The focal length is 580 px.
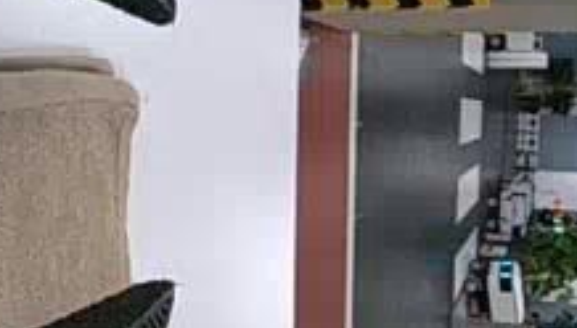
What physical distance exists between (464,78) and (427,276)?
2.60m

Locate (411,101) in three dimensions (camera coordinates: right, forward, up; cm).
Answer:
(96.6, 438.8, 48.7)

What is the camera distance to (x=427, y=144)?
4977 millimetres

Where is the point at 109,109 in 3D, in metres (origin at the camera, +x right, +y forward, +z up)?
(-0.087, 0.305, 0.027)

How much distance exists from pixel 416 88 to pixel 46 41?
4379mm

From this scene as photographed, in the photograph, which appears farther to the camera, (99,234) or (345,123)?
(345,123)

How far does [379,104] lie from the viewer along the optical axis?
3.65 meters

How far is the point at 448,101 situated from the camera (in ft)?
18.79

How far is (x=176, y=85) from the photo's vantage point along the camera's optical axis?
37.2cm

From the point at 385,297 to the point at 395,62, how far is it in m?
1.66

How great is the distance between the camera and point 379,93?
363.9 cm

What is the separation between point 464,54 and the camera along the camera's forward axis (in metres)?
6.53

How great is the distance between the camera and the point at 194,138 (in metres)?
0.39

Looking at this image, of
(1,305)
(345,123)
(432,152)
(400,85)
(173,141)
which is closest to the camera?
(1,305)

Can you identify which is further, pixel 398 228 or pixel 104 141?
pixel 398 228

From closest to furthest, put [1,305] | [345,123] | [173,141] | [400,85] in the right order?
[1,305] < [173,141] < [345,123] < [400,85]

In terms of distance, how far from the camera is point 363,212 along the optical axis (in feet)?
11.46

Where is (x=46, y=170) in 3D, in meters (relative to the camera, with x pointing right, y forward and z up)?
(-0.105, 0.278, -0.003)

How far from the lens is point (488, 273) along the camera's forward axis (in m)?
7.23

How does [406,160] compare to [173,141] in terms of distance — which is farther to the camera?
[406,160]

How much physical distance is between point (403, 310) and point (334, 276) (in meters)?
1.59

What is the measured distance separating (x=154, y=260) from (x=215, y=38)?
0.500ft

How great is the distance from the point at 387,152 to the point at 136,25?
3619 mm
